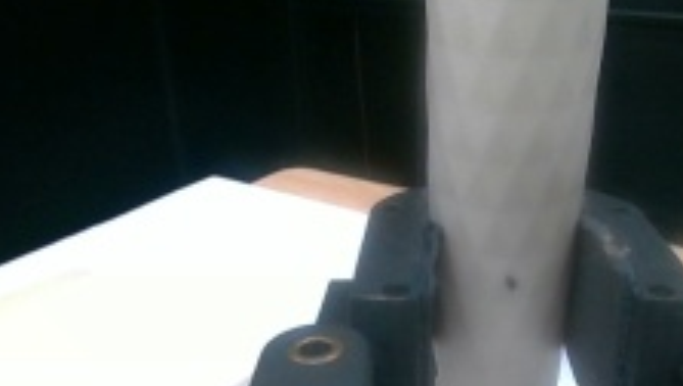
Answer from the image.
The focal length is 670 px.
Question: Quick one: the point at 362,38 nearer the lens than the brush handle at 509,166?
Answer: No.

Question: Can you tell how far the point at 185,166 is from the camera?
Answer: 148.6 centimeters.

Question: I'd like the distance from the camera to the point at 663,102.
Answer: 166.1 centimeters.

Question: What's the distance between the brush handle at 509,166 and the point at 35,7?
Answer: 123.8 centimeters.

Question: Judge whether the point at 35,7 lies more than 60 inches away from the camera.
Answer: No.

